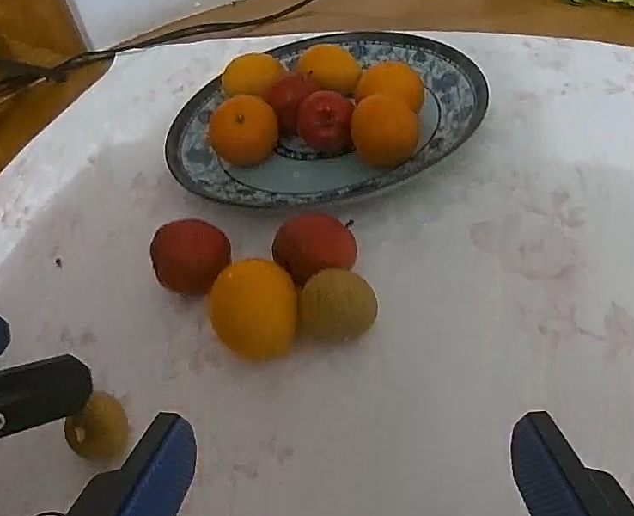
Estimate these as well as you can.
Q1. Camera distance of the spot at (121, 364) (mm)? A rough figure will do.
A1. Roughly 206 mm.

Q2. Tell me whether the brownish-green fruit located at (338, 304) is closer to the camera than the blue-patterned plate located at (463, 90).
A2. Yes

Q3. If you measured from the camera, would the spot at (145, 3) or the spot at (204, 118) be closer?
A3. The spot at (204, 118) is nearer.

